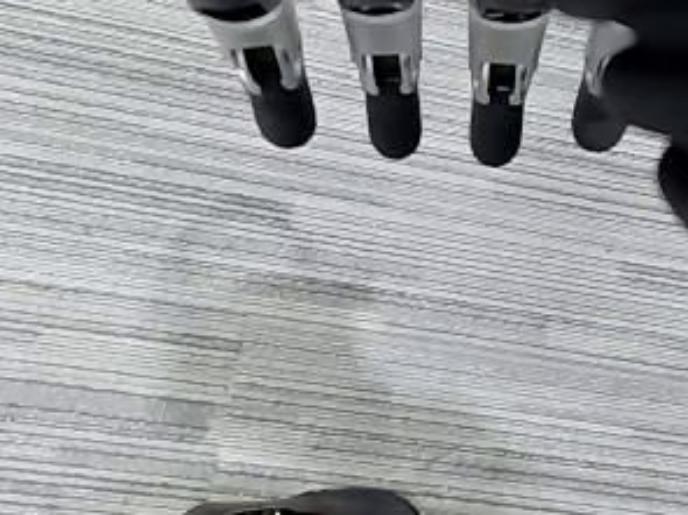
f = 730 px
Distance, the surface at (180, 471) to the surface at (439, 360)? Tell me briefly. It's about 20.4 cm.
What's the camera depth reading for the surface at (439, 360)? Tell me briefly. Around 59.1 cm.
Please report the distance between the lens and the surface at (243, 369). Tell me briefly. That's 58.8 cm.
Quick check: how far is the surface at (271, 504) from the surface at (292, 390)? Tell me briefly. About 8.2 cm apart.
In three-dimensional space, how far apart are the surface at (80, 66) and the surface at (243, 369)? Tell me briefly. Close to 29.1 cm.
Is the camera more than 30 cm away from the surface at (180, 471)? Yes.
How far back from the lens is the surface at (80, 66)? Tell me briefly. That's 66.4 cm.
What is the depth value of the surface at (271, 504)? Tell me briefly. It's 55.4 cm away.
